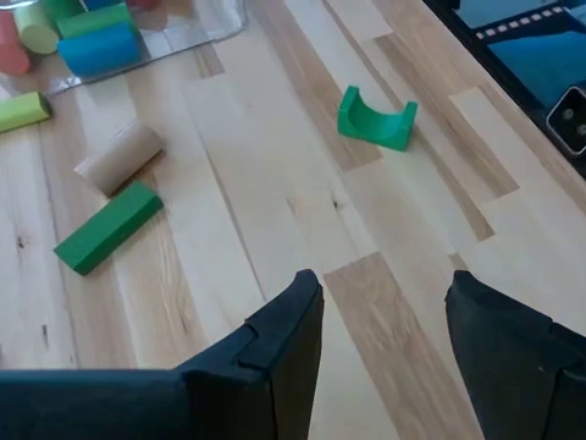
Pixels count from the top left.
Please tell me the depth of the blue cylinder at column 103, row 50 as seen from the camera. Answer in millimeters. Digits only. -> 344
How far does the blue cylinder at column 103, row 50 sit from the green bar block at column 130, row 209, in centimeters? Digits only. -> 16.4
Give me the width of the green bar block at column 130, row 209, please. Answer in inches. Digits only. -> 1.1
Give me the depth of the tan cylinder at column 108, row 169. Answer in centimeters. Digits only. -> 28.9
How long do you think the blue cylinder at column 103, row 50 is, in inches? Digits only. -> 2.4
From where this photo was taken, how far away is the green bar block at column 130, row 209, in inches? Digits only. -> 11.2
